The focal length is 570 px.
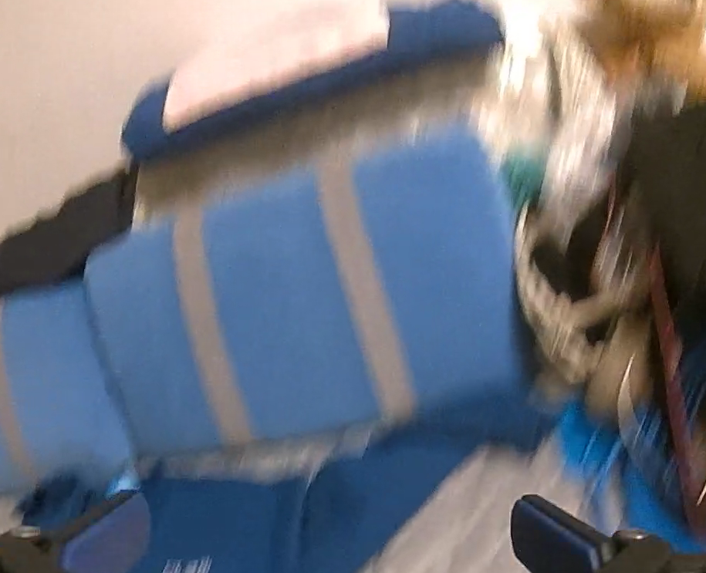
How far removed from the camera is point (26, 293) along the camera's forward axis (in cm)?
81.5

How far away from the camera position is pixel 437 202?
2.189 ft

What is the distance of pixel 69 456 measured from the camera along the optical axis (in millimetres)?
800

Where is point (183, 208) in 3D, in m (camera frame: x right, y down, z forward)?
(-0.251, -0.120, 0.832)

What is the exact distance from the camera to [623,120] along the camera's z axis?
22.79 inches

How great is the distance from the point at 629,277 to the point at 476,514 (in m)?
0.288

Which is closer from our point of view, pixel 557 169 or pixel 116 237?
pixel 557 169

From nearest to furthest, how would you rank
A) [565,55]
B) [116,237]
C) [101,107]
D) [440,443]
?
1. [440,443]
2. [565,55]
3. [116,237]
4. [101,107]

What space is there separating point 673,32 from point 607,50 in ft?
0.351

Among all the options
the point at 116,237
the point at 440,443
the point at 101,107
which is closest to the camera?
the point at 440,443

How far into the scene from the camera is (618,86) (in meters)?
0.622

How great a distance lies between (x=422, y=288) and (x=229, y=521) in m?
0.357

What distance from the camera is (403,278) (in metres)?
0.678

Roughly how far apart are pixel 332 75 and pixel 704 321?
19.88 inches

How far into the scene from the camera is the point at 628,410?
0.509m

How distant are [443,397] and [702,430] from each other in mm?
329

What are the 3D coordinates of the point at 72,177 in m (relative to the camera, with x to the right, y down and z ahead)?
(-0.537, -0.224, 1.016)

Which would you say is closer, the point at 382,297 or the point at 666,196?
the point at 666,196

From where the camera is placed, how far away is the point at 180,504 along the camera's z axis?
675 mm

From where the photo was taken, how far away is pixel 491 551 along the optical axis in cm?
46.8

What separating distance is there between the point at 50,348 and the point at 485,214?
656 millimetres

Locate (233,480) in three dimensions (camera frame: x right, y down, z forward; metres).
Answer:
(-0.150, 0.242, 0.686)

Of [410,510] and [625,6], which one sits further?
[625,6]
